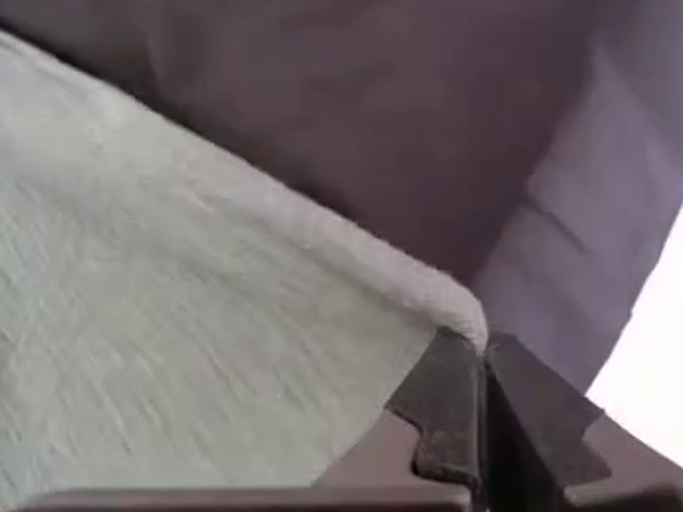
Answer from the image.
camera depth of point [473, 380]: 8.3 cm
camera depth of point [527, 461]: 6.8 cm
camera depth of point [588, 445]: 6.4 cm
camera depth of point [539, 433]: 6.8 cm
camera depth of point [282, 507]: 3.5 cm
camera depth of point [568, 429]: 6.8 cm
